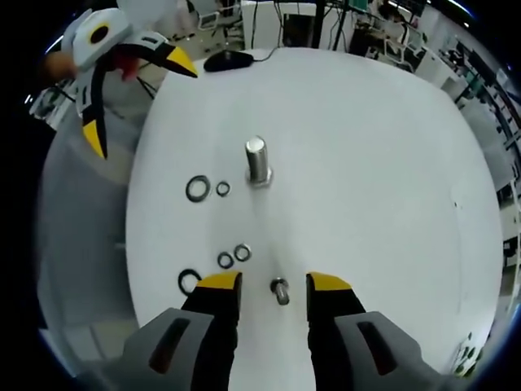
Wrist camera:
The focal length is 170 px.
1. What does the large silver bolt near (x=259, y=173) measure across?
19 mm
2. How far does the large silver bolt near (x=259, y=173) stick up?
67 mm
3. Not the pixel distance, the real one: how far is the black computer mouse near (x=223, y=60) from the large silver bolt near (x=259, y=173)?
299 mm
